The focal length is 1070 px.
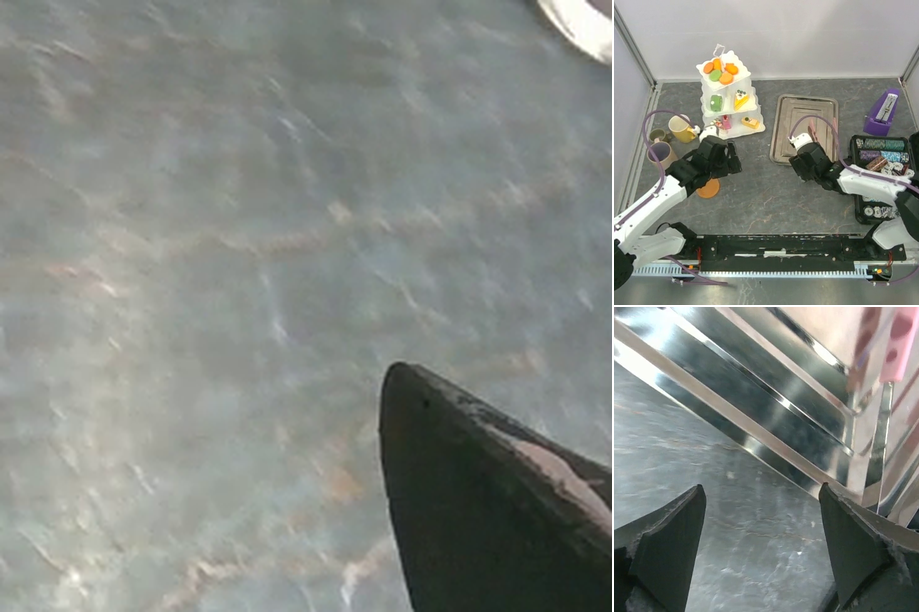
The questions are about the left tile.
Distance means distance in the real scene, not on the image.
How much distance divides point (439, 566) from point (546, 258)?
20.5 centimetres

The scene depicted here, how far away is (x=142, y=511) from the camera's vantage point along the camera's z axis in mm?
286

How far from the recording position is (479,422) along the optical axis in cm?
12.6

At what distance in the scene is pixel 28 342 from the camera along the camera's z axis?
26.4 centimetres

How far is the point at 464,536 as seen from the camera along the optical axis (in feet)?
0.41

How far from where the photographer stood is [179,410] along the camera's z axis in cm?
28.5

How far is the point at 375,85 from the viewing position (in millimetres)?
292

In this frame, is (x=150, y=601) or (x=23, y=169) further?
(x=150, y=601)

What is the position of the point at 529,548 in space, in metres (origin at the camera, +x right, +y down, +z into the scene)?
(0.020, 0.023, 0.108)

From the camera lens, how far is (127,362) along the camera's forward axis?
0.906 ft

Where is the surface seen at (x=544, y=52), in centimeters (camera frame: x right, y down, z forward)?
(6.3, -7.0, 31.2)

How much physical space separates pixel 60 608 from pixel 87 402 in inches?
2.23

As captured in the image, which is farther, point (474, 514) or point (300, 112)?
point (300, 112)

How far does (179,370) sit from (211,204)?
44 mm

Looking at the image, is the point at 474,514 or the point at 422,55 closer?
the point at 474,514

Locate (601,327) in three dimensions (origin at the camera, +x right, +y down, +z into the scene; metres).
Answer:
(0.083, 0.006, 0.338)

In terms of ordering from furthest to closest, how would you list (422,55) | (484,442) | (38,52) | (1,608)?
1. (422,55)
2. (1,608)
3. (38,52)
4. (484,442)

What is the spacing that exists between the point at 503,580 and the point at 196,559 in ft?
0.64

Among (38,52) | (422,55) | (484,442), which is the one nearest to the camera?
(484,442)

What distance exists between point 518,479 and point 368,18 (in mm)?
199

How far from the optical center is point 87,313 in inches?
10.59

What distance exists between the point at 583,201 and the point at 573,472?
8.85 inches

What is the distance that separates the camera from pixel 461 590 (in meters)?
0.12
